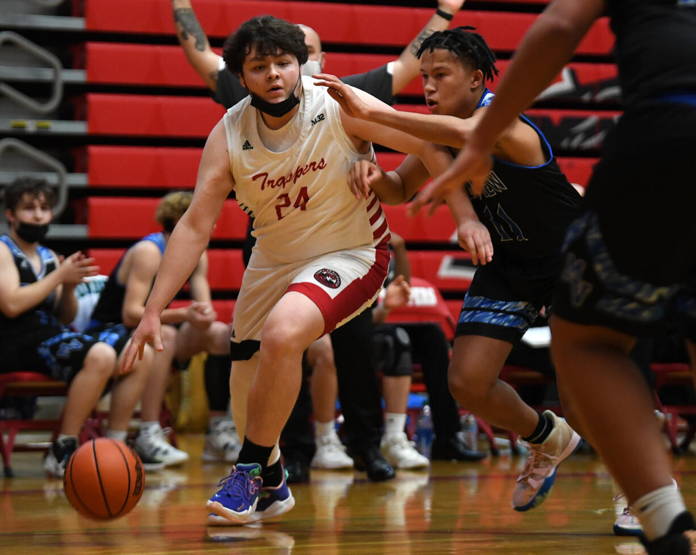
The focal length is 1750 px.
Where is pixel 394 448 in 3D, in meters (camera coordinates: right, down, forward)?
(0.27, 0.99, 10.10)

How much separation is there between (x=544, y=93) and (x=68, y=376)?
8.12 metres

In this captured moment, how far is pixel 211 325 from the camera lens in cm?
1104

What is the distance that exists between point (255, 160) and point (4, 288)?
3.46 meters

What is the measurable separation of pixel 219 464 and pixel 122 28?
224 inches

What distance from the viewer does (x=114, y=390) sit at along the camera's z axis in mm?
10008

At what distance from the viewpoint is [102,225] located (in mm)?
14672

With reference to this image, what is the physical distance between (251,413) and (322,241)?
2.60 ft

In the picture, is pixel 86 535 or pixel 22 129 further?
pixel 22 129

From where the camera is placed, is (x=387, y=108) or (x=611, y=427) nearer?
(x=611, y=427)

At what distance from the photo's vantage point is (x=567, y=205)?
20.7ft

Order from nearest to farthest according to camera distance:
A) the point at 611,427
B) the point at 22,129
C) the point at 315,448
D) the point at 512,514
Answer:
the point at 611,427
the point at 512,514
the point at 315,448
the point at 22,129

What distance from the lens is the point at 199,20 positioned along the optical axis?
1527cm

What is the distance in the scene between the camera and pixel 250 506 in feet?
19.7

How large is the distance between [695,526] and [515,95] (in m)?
0.88

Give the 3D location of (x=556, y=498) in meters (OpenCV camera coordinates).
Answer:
(0.93, 0.98, 7.81)

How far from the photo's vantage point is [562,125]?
16.6 metres

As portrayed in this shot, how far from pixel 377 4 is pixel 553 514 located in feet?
34.4

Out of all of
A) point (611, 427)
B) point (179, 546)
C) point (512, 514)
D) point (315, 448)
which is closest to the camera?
point (611, 427)

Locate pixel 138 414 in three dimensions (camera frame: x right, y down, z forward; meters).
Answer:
(-1.45, 0.95, 12.13)

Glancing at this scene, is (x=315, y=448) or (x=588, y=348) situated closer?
(x=588, y=348)

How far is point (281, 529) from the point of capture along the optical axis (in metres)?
6.33

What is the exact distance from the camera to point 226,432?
424 inches
